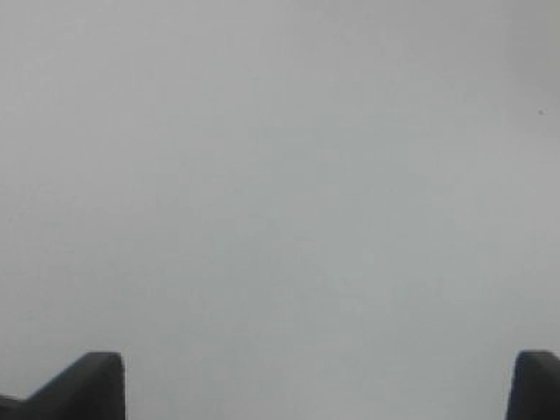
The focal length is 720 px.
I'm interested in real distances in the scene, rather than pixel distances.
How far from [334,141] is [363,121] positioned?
0.079ft

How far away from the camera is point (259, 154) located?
414 millimetres

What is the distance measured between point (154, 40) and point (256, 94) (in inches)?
3.02

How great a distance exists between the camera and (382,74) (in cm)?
45.2

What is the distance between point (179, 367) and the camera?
1.129 ft

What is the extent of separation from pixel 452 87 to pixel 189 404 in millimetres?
252

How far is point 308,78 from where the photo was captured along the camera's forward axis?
1.470 feet

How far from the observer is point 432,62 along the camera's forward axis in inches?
18.07

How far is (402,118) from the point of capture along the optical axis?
0.433 meters

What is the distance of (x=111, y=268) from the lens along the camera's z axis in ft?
1.219

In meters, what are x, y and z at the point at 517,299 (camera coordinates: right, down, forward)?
(0.123, 0.047, 0.368)

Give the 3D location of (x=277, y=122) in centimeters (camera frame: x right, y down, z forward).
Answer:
(-0.2, -5.2, 42.7)

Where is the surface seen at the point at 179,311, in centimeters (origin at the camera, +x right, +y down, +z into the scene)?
(-5.0, 5.0, 35.9)

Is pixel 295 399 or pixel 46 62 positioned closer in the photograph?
pixel 295 399

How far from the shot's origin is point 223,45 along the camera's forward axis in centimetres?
46.1

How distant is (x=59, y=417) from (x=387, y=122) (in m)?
0.358

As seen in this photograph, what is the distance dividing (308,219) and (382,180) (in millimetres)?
51

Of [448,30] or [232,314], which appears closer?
[232,314]

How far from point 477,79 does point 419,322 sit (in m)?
0.176

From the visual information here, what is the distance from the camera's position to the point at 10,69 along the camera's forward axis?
44.2cm
